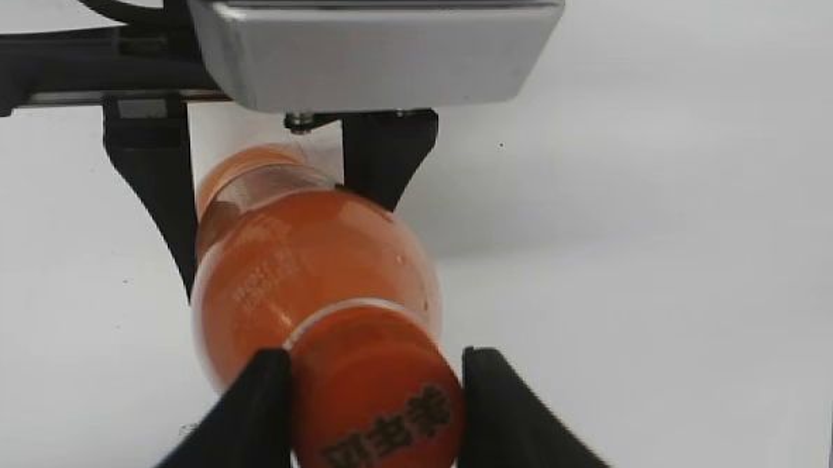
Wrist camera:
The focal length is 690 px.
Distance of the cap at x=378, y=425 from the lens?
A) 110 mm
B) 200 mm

A) 110 mm

